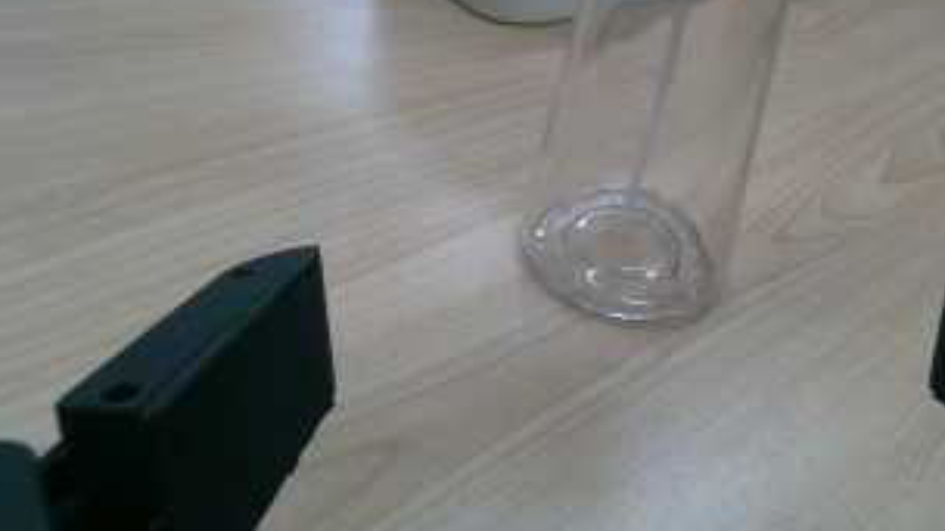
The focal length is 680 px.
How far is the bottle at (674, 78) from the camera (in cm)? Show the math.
True size ≈ 5.0 cm
Edge pixels: (566, 52), (765, 101)
Size in the image = √((765 - 566)² + (101 - 52)²) = 205 px
Depth = focal length · true size / size in the image = 680 · 5.0 / 205 = 16.6 cm
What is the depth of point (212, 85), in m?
0.260
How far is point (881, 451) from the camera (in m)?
0.167
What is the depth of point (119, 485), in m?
0.059
